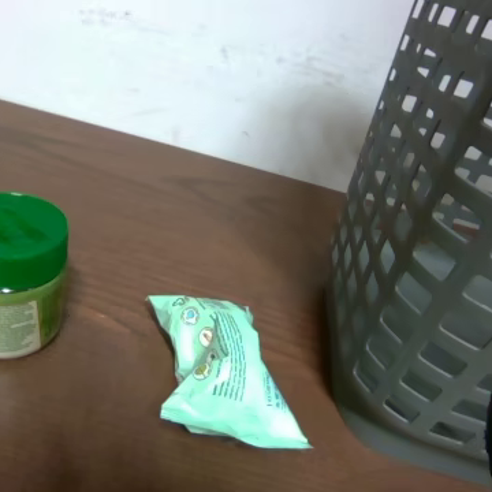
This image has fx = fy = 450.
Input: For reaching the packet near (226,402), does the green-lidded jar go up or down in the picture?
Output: down
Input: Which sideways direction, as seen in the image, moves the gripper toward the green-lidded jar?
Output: left
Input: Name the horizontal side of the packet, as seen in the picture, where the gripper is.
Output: left
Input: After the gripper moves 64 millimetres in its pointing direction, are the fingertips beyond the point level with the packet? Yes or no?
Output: no
